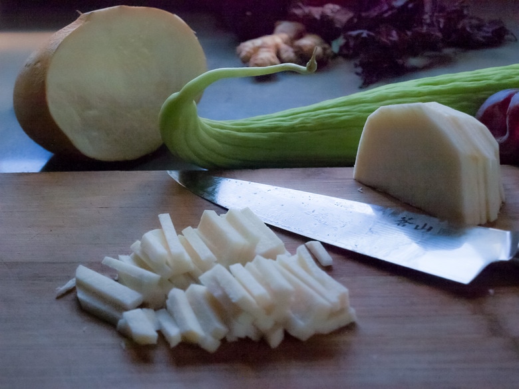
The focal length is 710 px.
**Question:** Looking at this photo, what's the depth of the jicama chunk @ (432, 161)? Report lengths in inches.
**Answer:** Its depth is about 15.8 inches.

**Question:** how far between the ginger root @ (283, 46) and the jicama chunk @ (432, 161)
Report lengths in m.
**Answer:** About 0.250 metres, straight-line.

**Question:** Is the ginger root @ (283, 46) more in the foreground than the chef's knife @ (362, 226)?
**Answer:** no

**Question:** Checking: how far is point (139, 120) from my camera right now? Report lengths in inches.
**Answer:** About 19.6 inches from the camera.

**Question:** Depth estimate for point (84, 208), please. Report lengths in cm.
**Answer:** The depth is 42.6 centimetres.

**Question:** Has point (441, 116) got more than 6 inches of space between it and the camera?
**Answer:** yes

